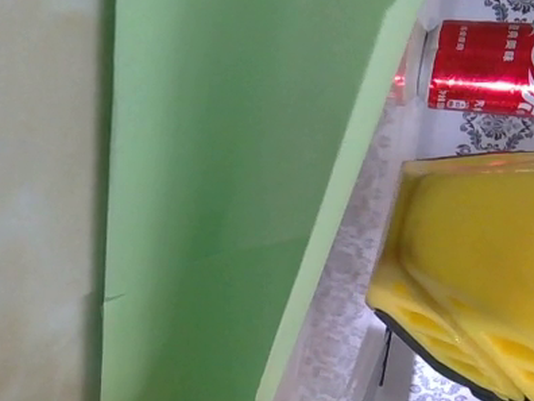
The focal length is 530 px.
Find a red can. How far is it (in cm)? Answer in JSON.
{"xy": [484, 66], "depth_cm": 38.3}
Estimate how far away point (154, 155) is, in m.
0.068
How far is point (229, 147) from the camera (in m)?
0.070
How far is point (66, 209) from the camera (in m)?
0.062
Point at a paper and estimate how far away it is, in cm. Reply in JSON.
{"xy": [256, 53], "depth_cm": 6.6}
